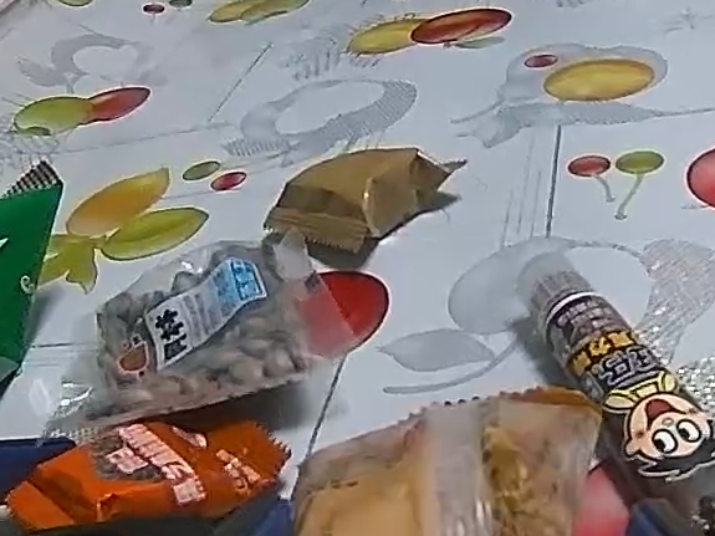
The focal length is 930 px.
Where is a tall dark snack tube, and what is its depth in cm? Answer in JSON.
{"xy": [678, 453], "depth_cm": 21.7}
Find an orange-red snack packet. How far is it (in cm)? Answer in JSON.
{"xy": [138, 470], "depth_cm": 23.8}
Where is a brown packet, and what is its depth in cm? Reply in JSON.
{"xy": [353, 200], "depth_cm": 33.3}
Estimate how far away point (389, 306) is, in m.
0.316
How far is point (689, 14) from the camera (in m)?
0.499
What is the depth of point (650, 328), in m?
0.279
